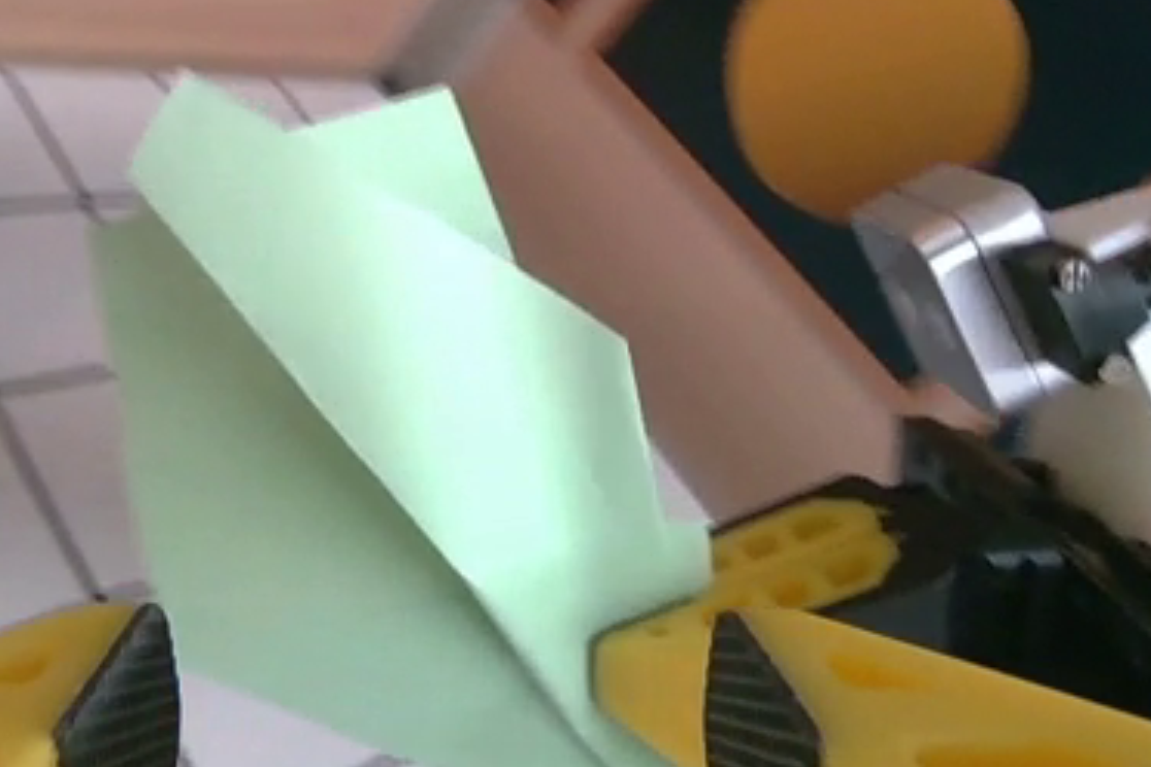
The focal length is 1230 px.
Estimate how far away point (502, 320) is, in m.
0.229
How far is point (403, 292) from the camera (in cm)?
22.2
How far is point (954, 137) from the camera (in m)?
0.719
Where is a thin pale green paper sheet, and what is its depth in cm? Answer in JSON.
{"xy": [391, 487], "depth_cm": 22.7}
